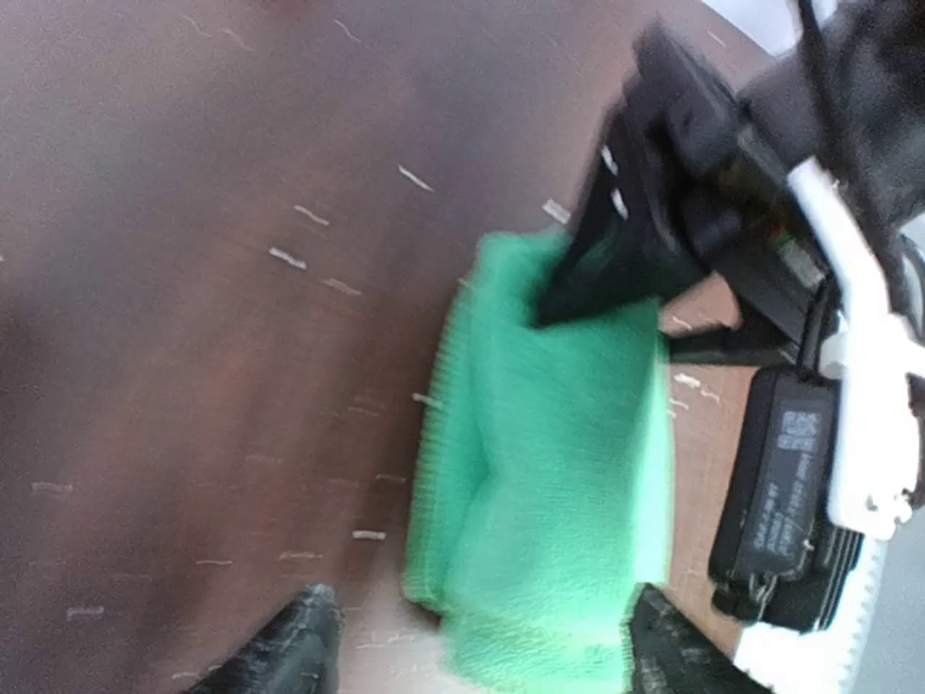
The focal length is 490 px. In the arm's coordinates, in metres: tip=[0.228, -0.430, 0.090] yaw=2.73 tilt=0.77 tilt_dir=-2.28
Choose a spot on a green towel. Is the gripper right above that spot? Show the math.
Green towel: at (544, 487)
Where the gripper would land: (422, 572)
Gap right in the picture ≈ 0.031 m
Gap up in the picture ≈ 0.029 m
Picture right, in the arm's axes = (cos(yaw), sin(yaw)) = (cos(2.73), sin(2.73)) = (-0.916, 0.400)
Picture up, in the arm's axes = (-sin(yaw), cos(yaw)) = (-0.400, -0.916)
Move = gap right · picture right + gap up · picture up = 0.031 · (-0.916, 0.400) + 0.029 · (-0.400, -0.916) = (-0.040, -0.014) m
Goal = tip + move = (0.228, -0.430) + (-0.040, -0.014) = (0.188, -0.444) m
Distance to move = √((-0.040)² + (-0.014)²) = 0.042 m
Lined up (within 0.02 m)? 0.042 ≥ 0.02, so no
